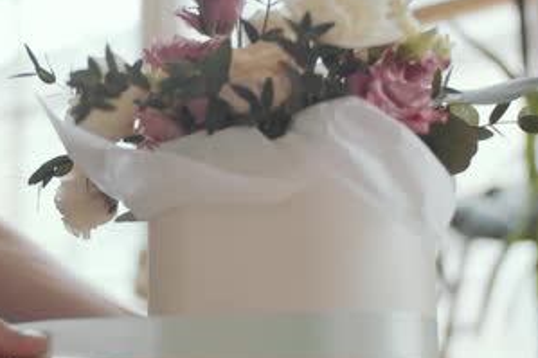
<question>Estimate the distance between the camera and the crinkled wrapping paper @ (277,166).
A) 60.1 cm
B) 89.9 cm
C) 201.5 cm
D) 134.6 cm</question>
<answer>B)</answer>
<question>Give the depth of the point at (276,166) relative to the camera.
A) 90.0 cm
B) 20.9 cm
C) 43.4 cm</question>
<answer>A)</answer>
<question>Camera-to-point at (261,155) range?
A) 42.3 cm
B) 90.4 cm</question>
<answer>B)</answer>
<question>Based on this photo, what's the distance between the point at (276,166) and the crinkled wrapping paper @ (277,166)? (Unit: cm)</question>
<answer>0.1 cm.</answer>
